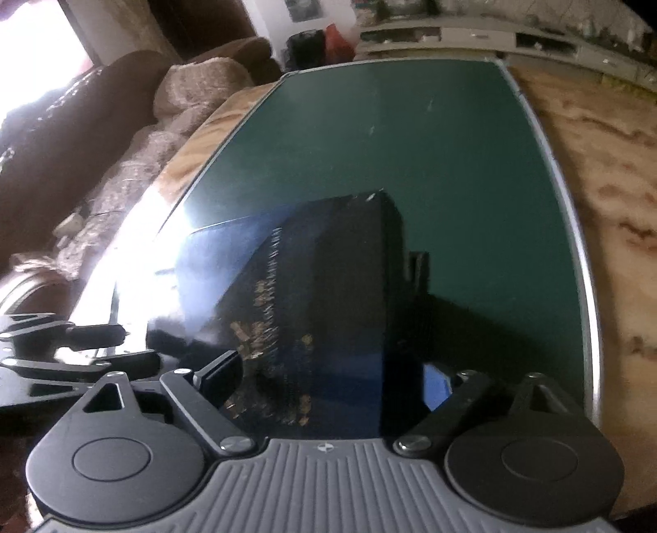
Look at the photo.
The depth of pixel (138, 82) minus the depth of pixel (325, 390) comes out to 993 mm.
Pixel (571, 155) and the box @ (328, 295) are 424 mm apart.
From the viewpoint of this photo, pixel (525, 121) is 337 mm away.
The distance between the lens and the box @ (328, 295) is 123 mm.
The image puts pixel (83, 213) at a depth of 800 mm.
